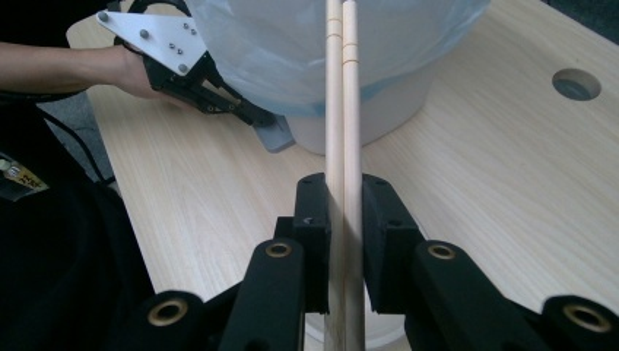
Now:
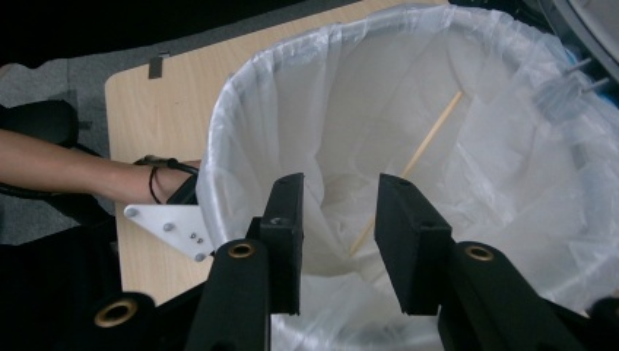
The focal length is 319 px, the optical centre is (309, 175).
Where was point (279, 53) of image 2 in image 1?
out of view
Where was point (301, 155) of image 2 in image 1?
out of view
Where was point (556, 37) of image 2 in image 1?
out of view
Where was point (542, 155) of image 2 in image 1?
out of view
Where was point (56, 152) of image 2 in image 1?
[22, 45]
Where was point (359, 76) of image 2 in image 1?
out of view
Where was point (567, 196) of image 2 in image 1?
out of view
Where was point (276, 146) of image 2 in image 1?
out of view
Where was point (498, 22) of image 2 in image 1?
out of view
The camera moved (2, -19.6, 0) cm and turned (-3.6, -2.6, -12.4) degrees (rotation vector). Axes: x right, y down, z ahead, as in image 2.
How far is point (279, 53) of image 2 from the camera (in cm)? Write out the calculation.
In image 1: out of view, so can't triangulate
Depth: about 19.8 cm
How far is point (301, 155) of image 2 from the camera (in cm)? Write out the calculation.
In image 1: out of view, so can't triangulate
Depth: about 27.0 cm
